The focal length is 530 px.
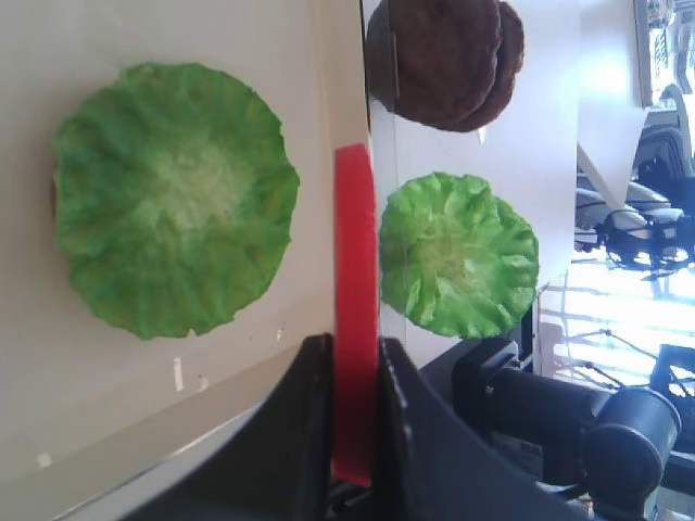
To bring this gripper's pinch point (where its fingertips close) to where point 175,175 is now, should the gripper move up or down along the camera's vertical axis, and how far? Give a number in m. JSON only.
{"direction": "up", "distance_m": 0.055}

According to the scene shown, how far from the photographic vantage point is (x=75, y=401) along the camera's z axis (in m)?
0.22

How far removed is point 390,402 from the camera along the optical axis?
0.09m

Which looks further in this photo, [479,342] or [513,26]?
[479,342]

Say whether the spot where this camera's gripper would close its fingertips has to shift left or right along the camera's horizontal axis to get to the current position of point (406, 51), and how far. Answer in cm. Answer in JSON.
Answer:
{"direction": "right", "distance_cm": 3.4}

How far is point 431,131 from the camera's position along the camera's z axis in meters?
0.43

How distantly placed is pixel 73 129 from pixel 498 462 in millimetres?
185

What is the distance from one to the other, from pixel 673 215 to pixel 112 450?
1.57 metres

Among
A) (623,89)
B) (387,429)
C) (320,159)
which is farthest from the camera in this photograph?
(623,89)

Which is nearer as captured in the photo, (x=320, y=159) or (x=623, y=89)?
(x=320, y=159)

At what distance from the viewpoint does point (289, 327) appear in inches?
12.41

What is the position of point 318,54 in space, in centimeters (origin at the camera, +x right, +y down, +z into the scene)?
(-1.8, -10.8, 31.4)

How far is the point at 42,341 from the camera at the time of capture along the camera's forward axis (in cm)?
21.2

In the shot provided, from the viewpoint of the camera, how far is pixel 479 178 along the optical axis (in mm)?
344

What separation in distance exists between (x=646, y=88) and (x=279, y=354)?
1179 millimetres

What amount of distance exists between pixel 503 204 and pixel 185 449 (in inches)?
8.99

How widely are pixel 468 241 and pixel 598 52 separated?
0.76 meters

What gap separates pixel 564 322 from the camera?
4.09 meters

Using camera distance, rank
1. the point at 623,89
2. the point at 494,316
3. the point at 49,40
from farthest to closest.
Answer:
the point at 623,89 → the point at 494,316 → the point at 49,40

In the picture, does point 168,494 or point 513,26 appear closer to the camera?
point 168,494

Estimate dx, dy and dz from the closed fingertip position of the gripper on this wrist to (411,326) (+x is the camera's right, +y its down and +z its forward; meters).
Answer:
(0.048, 0.042, 0.296)

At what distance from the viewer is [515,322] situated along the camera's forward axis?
0.35m

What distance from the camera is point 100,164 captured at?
0.666ft

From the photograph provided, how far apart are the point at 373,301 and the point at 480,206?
261 mm

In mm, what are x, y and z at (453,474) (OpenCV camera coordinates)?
(13, 30, 67)

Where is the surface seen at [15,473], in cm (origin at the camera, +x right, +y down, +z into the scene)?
(-12.9, 9.2, 20.7)

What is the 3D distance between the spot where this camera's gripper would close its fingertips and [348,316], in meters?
0.03
